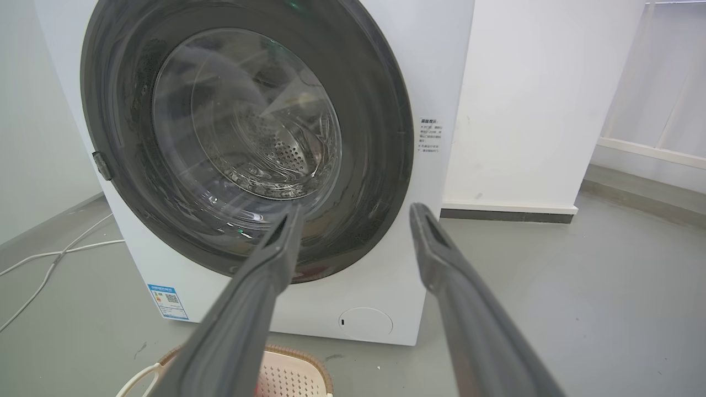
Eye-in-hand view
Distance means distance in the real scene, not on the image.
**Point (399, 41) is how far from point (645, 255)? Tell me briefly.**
Close to 116.3cm.

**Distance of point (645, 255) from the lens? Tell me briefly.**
Somewhere near 88.1cm.

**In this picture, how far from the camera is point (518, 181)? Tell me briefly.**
Approximately 101.3cm.

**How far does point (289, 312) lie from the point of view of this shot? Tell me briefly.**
Point (289, 312) sits about 60.2cm away.

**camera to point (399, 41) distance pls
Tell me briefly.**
Approximately 33.6cm.

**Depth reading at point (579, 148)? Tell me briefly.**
Maybe 93.1cm.

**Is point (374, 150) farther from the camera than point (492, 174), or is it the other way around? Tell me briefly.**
It would be point (492, 174).

